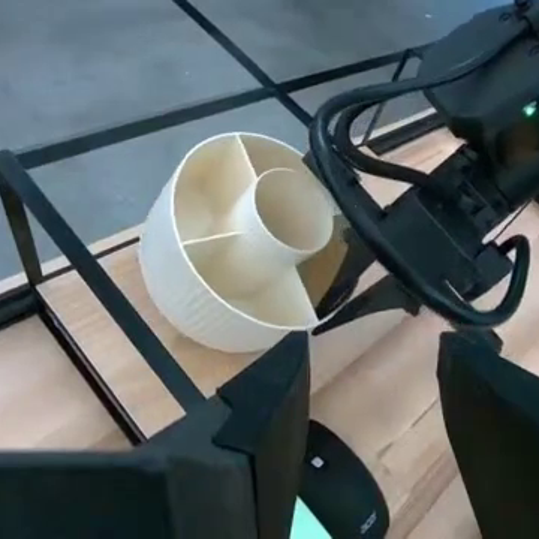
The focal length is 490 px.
Operator: In the approach direction, what's the distance between the fingertips and the cream organizer at pixel (231,238)?
Robot: 9.0in
Operator: The cream organizer at pixel (231,238) sideways from the fingers: how far?
Robot: 3.2in left
